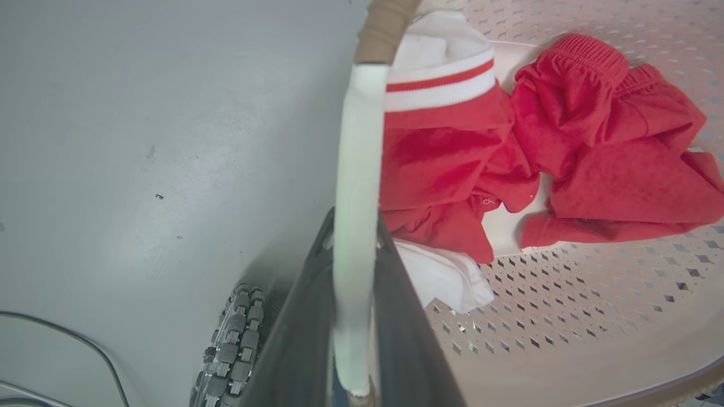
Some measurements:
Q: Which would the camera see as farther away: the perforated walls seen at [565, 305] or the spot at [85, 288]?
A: the spot at [85, 288]
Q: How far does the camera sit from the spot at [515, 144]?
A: 9.9 in
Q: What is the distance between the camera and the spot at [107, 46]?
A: 12.7 in
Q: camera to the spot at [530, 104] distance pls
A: 9.7 in
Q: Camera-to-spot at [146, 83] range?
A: 13.6 in
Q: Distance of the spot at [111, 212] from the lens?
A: 14.4 in
